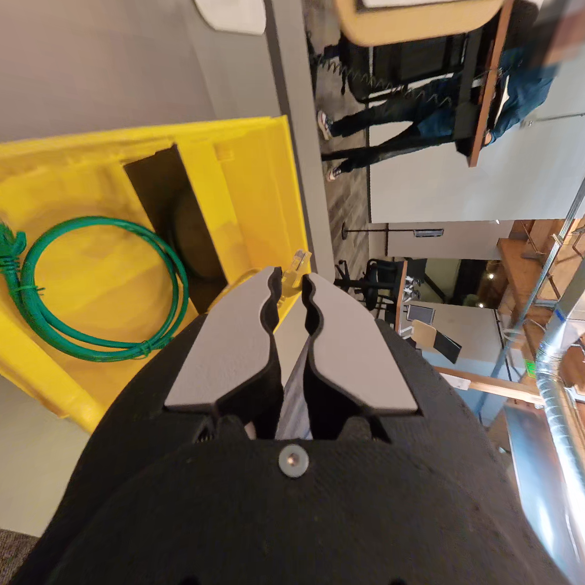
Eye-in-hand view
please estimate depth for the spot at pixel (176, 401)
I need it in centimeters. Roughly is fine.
Its depth is about 6 cm.
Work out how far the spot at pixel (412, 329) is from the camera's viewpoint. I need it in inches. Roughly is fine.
Depth: 102 in.
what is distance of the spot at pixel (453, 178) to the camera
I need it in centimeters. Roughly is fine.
392 cm.
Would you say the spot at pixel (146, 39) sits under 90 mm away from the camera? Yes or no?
no
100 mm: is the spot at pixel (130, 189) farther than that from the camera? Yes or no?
yes
